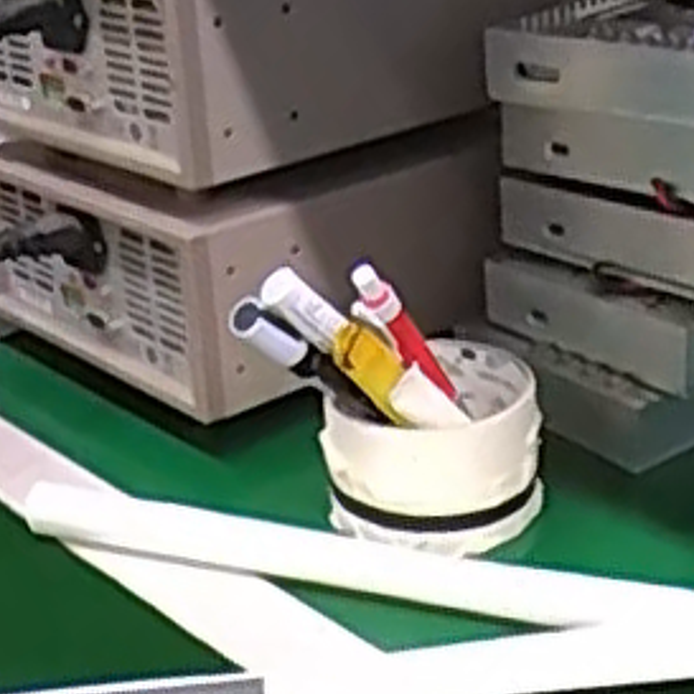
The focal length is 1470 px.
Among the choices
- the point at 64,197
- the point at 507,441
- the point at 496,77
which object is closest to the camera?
the point at 507,441

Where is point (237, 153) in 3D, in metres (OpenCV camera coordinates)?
(-0.047, -0.083, 0.627)

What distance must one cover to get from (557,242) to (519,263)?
22 mm

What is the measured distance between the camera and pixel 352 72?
0.666 m

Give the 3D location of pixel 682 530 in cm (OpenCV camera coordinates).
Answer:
(14.8, 8.1, 65.1)

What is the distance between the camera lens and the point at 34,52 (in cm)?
69.7

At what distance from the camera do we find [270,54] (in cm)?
62.7

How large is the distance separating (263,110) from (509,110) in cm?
11.9

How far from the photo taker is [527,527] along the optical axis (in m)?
0.599

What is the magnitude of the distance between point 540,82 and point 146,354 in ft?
0.747

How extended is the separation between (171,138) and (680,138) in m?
0.220

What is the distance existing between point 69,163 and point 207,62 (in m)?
0.153

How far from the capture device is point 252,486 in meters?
0.691

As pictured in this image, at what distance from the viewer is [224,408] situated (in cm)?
66.0

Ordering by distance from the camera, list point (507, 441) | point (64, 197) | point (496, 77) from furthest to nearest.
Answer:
point (64, 197), point (496, 77), point (507, 441)

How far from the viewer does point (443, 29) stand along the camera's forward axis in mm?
695

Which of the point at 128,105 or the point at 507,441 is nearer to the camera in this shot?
the point at 507,441

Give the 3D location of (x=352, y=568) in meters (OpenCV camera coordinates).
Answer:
(0.002, 0.085, 0.569)

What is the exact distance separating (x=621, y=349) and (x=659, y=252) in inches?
1.80

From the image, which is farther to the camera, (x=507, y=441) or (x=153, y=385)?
(x=153, y=385)

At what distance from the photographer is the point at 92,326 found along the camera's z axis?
73.0 cm

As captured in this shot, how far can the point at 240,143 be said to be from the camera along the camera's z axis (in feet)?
2.062

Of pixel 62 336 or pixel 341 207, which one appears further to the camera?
pixel 62 336
